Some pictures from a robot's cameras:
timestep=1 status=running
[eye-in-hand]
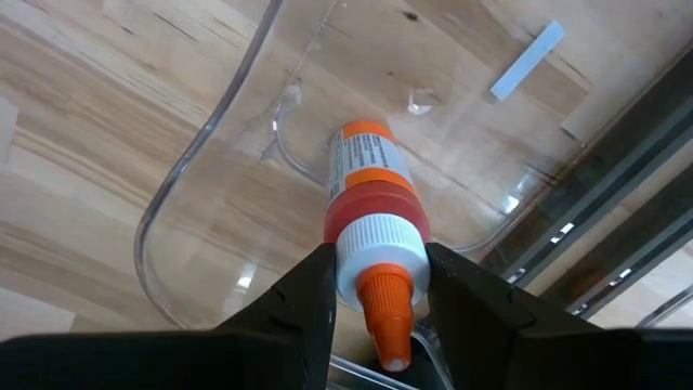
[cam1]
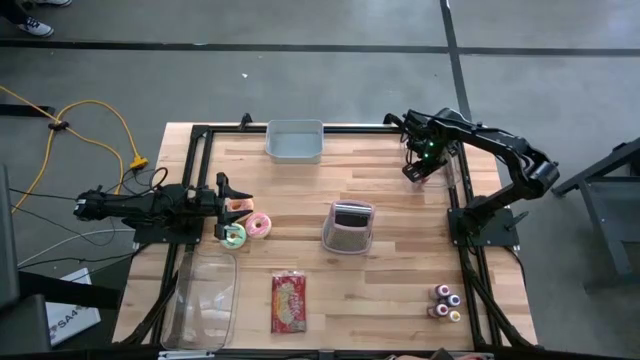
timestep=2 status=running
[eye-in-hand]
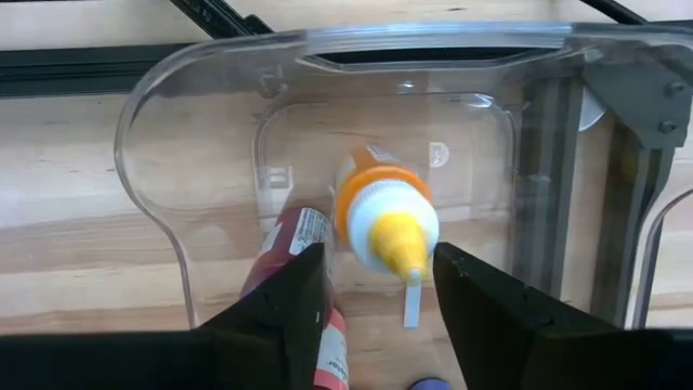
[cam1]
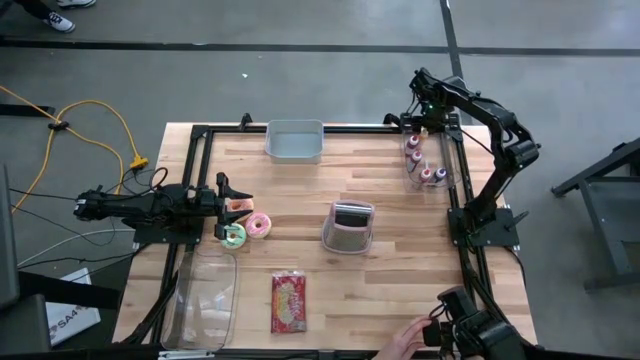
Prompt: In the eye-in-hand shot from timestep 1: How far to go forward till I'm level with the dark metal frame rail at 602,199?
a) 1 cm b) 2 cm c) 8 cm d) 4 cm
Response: c

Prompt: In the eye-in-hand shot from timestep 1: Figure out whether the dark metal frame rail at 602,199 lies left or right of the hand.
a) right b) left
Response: a

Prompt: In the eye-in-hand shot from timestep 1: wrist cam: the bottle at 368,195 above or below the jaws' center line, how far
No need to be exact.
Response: up by 2 cm

